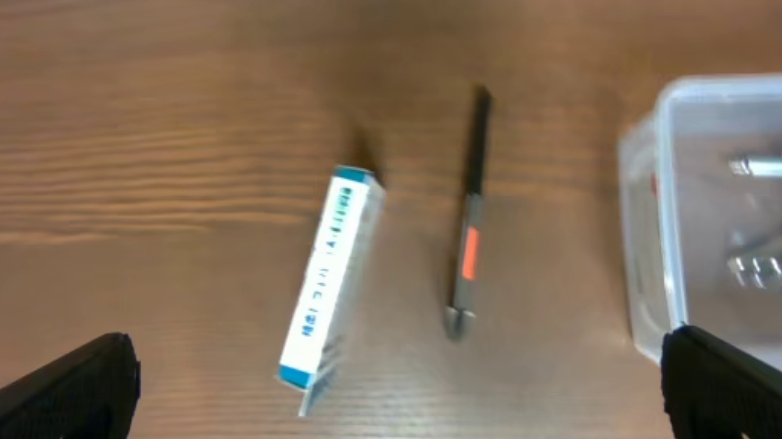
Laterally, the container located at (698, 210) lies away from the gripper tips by twenty-two centimetres to the right.
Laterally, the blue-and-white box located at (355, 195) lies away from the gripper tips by four centimetres to the left.
